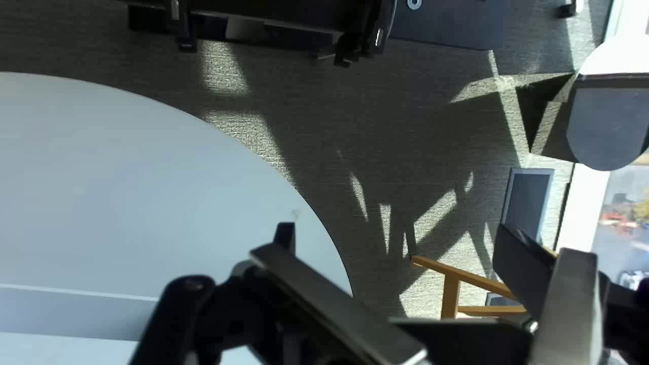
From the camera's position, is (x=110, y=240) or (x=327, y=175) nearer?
(x=110, y=240)

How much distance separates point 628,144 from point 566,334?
1.813 metres

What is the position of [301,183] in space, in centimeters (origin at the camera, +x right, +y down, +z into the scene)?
(-9.3, -0.4, 144.9)

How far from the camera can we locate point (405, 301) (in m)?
1.735

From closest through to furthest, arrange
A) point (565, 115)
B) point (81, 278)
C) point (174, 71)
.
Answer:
point (81, 278) < point (174, 71) < point (565, 115)

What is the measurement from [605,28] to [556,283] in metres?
2.081

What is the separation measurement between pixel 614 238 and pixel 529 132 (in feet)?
2.901

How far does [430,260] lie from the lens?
5.165 feet

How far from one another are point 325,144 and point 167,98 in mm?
580

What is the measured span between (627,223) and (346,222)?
160.4cm

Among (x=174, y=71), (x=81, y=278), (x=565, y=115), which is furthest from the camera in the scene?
(x=565, y=115)

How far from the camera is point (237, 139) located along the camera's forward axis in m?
1.340

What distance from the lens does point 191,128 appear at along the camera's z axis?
556mm

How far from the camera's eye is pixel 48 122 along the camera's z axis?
0.503m

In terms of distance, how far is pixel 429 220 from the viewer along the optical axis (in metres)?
1.658

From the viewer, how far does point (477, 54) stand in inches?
59.86

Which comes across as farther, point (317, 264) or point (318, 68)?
point (318, 68)

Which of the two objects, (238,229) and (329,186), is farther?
(329,186)

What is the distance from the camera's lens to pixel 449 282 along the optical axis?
1.461 m

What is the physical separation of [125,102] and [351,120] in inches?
39.48

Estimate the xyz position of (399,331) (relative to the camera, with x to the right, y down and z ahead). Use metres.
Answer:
(0.016, 0.031, 0.080)

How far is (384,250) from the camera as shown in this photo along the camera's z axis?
1.631 metres

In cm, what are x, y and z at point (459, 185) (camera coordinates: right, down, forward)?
(59.5, 0.5, 165.6)
